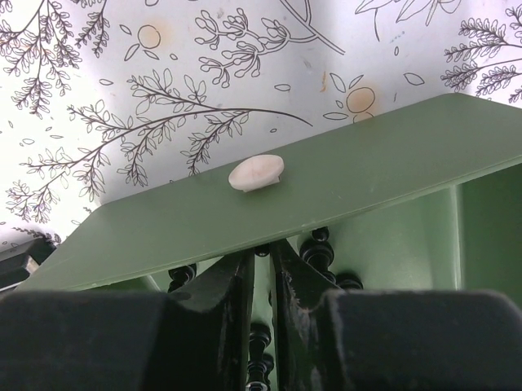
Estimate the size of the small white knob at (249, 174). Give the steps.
Actual size ≈ 2.1 cm
Edge pixels: (228, 181), (283, 164)
Apparent size = sqrt((283 - 228)^2 + (181 - 164)^2) = 58 px
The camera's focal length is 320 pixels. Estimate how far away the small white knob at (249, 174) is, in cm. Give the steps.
Distance = focal length * actual size / apparent size = 320 * 2.1 / 58 = 11.6 cm
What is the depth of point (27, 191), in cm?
16.1
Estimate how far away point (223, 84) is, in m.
0.138
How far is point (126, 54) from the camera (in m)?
0.132
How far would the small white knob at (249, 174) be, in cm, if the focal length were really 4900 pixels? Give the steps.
Distance = focal length * actual size / apparent size = 4900 * 2.1 / 58 = 177.4 cm
